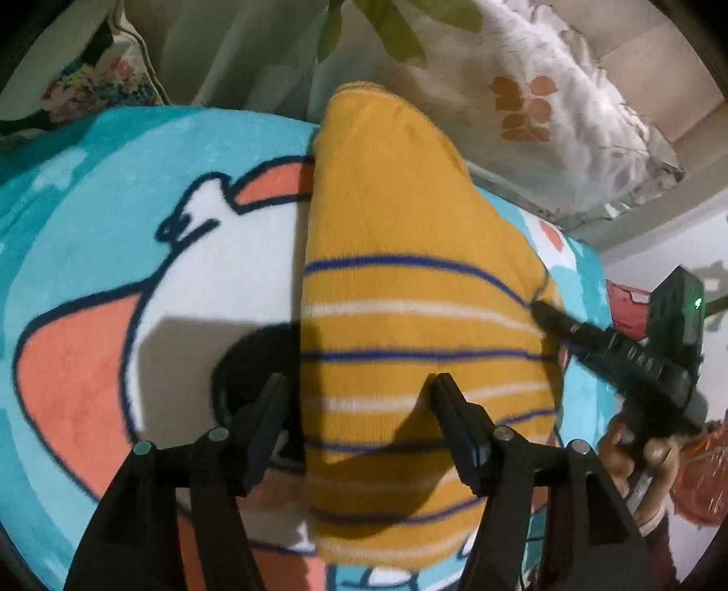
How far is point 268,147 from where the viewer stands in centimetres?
17.8

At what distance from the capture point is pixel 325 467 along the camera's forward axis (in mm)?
107

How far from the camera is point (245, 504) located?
11.7 cm

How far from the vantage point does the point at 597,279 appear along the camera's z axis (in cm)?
39.8

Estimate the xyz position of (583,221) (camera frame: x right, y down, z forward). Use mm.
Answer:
(375, -139, 343)

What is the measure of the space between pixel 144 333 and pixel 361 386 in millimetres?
120

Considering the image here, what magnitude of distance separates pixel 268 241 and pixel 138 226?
8.9cm

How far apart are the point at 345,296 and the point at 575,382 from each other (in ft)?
1.13

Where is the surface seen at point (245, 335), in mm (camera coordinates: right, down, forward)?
(-63, 17, 143)

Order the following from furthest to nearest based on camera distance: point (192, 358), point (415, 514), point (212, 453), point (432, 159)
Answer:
point (432, 159) → point (192, 358) → point (415, 514) → point (212, 453)

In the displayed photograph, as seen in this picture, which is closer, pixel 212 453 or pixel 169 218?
pixel 212 453

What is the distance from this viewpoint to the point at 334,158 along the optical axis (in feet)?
0.45

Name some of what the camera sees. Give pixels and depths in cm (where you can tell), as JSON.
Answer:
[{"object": "cartoon blanket", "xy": [114, 218]}, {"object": "small yellow garment", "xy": [410, 282], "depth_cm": 12.4}, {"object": "red bag", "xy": [701, 473]}, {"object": "floral pillow", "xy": [546, 105], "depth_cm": 14.6}]

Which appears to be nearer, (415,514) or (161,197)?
(415,514)

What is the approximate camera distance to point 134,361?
0.11m

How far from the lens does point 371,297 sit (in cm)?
12.0

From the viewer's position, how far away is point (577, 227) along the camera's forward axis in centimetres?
36.6

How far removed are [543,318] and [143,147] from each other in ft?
1.07
